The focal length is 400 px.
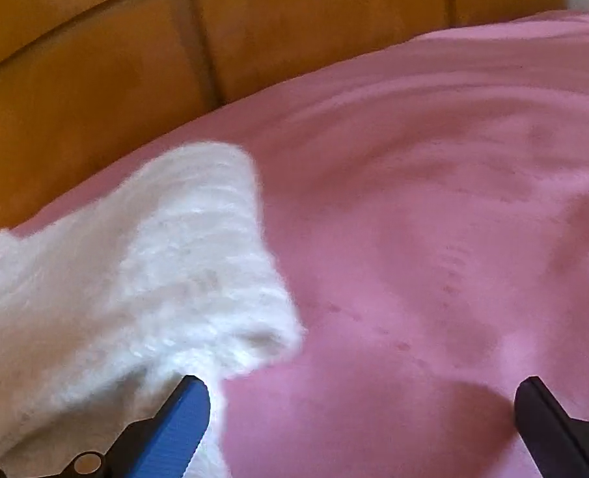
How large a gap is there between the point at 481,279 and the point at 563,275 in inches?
1.31

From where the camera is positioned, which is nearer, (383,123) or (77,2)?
(383,123)

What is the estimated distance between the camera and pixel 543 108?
0.226 meters

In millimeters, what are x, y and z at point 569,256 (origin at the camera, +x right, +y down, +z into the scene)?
(109, 5, 133)

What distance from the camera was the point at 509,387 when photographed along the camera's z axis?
10.3 cm

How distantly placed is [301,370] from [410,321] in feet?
0.134

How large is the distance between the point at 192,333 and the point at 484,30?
512 millimetres

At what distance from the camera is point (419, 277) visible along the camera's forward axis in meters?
0.146

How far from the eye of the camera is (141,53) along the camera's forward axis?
38.0 centimetres

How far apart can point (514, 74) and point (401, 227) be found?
0.232m

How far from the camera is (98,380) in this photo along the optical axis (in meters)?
0.117

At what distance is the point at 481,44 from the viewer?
39.9 cm

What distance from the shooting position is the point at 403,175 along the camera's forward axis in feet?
0.662

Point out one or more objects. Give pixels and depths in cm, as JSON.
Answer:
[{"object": "pink-covered bed", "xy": [559, 242], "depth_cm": 13.9}]

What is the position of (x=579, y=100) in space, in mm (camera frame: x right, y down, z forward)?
(200, -107, 225)

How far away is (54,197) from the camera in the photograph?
0.405 m

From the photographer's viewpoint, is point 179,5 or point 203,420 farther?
point 179,5

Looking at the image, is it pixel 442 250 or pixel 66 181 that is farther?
pixel 66 181
